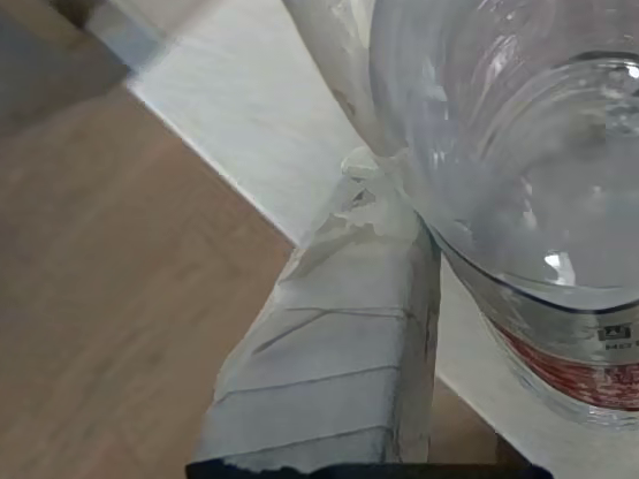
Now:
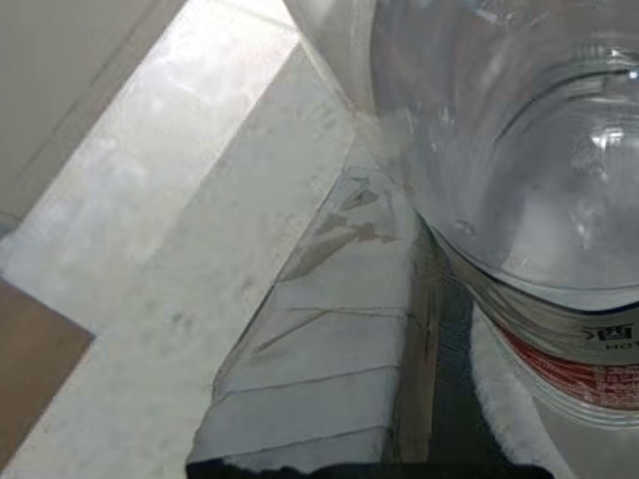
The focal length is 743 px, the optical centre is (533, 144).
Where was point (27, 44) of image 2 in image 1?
out of view
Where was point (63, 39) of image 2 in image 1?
out of view
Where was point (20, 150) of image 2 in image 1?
out of view
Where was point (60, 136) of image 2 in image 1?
out of view
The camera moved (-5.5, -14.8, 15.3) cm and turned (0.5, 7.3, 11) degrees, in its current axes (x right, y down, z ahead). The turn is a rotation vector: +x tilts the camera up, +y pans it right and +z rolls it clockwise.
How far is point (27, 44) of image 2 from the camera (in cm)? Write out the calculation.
Match in image 1: out of view, so can't triangulate
Depth by eye ≈ 119.0 cm
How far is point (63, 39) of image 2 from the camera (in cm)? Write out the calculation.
Match in image 1: out of view, so can't triangulate
Depth by eye ≈ 124.5 cm
